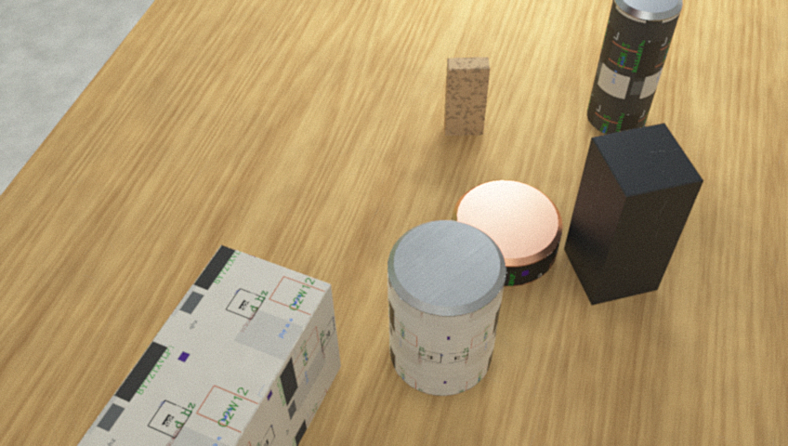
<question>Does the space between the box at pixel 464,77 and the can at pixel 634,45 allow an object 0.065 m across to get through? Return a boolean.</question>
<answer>true</answer>
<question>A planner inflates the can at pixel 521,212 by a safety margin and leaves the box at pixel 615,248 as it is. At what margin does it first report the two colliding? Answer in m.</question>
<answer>0.005</answer>
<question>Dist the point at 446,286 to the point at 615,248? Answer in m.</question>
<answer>0.140</answer>
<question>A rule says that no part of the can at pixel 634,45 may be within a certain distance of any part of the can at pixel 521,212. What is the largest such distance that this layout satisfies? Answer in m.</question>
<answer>0.114</answer>
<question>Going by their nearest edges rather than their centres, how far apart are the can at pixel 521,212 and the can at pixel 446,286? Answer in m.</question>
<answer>0.031</answer>
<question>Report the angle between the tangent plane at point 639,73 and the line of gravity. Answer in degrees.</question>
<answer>0</answer>
